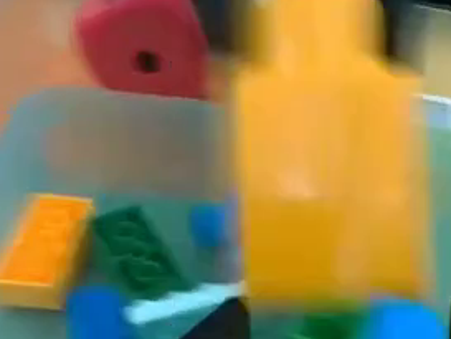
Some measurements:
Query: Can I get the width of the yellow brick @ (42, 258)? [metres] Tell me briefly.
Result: Best guess: 0.038 meters.
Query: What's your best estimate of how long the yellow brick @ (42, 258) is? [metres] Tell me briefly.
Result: around 0.065 meters
